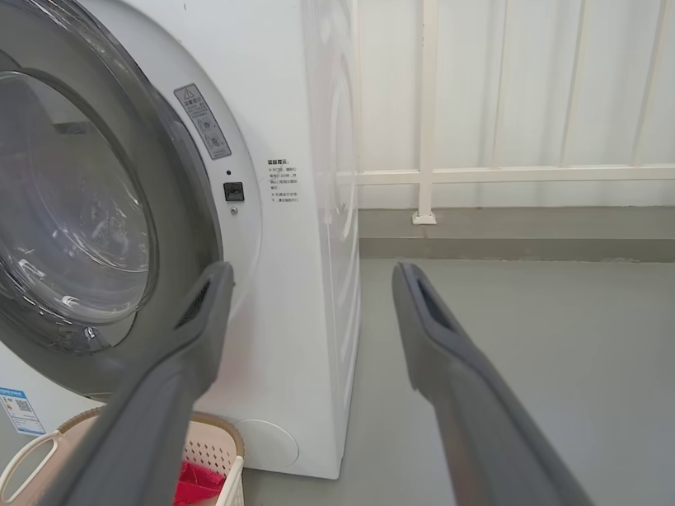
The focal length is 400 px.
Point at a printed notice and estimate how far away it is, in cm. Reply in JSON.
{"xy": [279, 171], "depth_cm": 42.2}
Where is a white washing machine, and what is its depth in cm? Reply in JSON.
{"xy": [96, 55], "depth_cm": 35.1}
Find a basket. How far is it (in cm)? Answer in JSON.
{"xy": [213, 449], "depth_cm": 59.2}
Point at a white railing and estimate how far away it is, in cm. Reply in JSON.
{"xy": [426, 175], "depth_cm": 131.2}
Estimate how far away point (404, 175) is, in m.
1.332
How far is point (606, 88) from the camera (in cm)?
117.0
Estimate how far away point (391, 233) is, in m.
1.305
